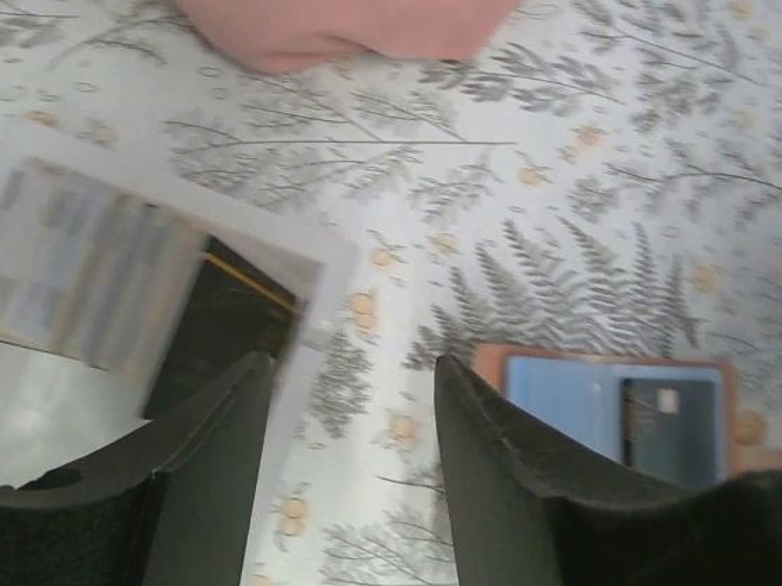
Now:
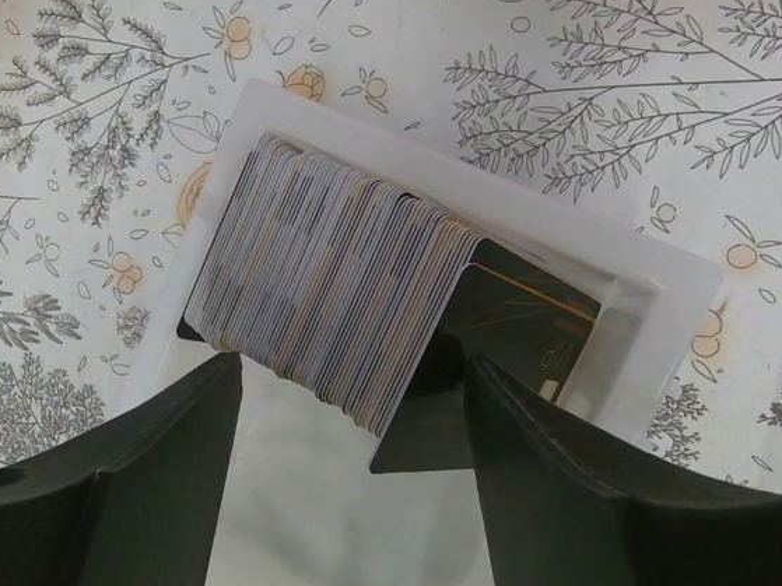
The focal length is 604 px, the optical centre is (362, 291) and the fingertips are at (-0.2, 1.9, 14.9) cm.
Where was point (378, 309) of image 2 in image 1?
[135, 289]
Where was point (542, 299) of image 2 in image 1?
[253, 289]
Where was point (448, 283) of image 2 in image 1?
[187, 267]
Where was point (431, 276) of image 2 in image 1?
[175, 263]
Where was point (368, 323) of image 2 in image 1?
[128, 300]
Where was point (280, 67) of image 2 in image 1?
[11, 112]
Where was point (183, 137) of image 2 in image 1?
out of view
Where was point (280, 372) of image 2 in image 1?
[54, 346]
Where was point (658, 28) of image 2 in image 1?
[315, 104]
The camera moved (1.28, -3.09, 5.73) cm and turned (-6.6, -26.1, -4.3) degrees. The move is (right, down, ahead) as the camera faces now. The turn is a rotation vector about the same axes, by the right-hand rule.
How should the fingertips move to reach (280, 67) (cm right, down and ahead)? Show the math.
Match in image 1: (11, 112)
Lens distortion: too large to triangulate
Depth by eye ≈ 23.5 cm
Right of the camera = (x − centre x) × depth ÷ focal length = (280 − 362) × 23.5 ÷ 604 = -3.2 cm
Down from the camera = (y − centre y) × depth ÷ focal length = (67 − 291) × 23.5 ÷ 604 = -8.7 cm
Offset = (right, down, depth) − fingertips = (-3.2, -8.7, 23.5) − (-0.2, 1.9, 14.9) = (-3.0, -10.6, 8.6) cm
Between the fingers? no
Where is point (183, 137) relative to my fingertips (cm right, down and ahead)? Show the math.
Match in image 1: out of view, so can't triangulate
Depth by eye ≈ 24.6 cm
Right of the camera = (x − centre x) × depth ÷ focal length = (183 − 362) × 24.6 ÷ 604 = -7.3 cm
Down from the camera = (y − centre y) × depth ÷ focal length = (137 − 291) × 24.6 ÷ 604 = -6.3 cm
Offset = (right, down, depth) − fingertips = (-7.3, -6.3, 24.6) − (-0.2, 1.9, 14.9) = (-7.1, -8.2, 9.7) cm
Between the fingers? no
